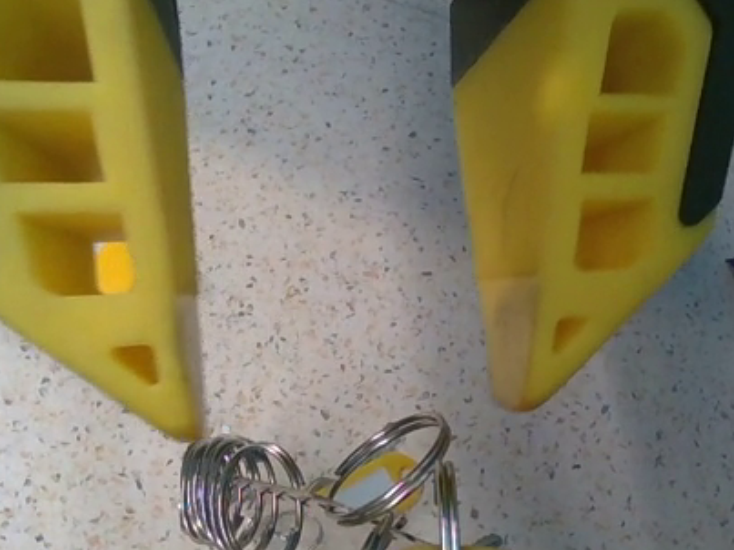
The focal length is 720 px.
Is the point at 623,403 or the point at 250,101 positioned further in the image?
the point at 250,101

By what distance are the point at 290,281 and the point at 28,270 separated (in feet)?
0.725

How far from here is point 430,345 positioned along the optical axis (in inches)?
11.81

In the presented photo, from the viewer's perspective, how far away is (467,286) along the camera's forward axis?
1.029ft

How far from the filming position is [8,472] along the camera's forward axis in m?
0.260

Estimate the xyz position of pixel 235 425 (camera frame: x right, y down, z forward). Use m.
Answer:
(-0.050, 0.058, 0.276)

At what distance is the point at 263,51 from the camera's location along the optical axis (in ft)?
1.164

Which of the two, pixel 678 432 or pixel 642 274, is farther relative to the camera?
pixel 678 432

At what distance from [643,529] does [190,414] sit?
24.3 cm

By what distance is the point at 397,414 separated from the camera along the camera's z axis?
285 millimetres

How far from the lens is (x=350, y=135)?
1.117 ft

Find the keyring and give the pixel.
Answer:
(448, 514)

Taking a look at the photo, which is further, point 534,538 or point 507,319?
point 534,538

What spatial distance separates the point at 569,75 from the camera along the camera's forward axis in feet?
0.282

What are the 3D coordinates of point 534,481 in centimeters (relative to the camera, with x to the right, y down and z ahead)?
(6.8, 8.4, 27.9)

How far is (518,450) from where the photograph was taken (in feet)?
0.932

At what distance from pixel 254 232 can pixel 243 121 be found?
5.7 centimetres

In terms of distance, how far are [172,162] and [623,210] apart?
61 mm
